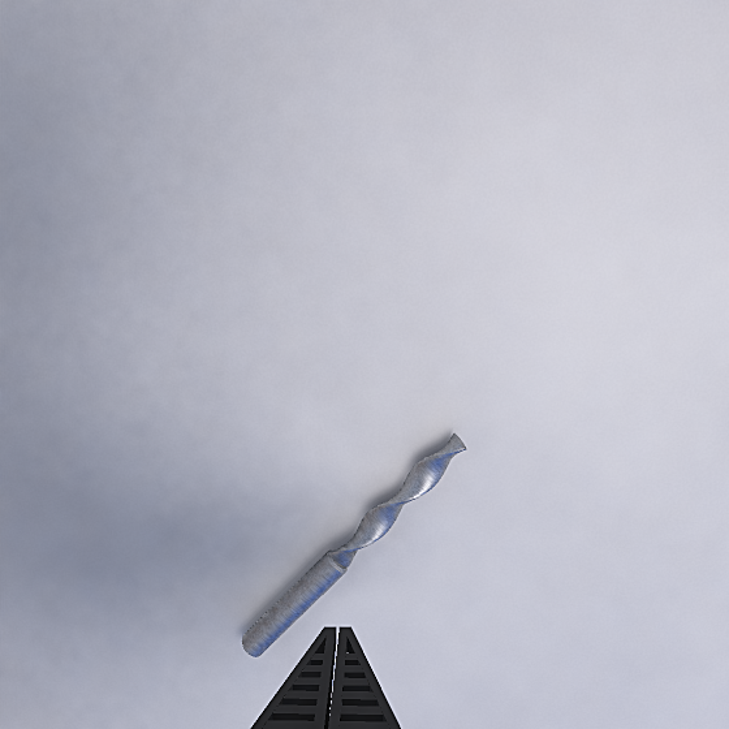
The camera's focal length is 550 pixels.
Does the ray from the fingers go within 4 centimetres of point [587, 572]? Return JSON.
Answer: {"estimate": false}
How far ahead of the fingertips is the drill bit near [345, 553], measured along the gripper's pointing direction? (in centimetres) Return JSON.
Answer: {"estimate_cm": 5.5}
For the TCP to reach point [577, 413], what translation is needed in the TCP frame? (in centimetres) Return JSON. Positive means right and down and forward.
Answer: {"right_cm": 7.9, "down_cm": -4.2, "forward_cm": 6.0}
Which way, and how far, should the hand shift sideways to be centered on point [146, 486]? (in centimetres) Return JSON. Use signs: + is right.
Answer: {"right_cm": -7.5}
distance from camera to point [146, 486]? (in centimetres) Return JSON.
Answer: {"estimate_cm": 20.4}
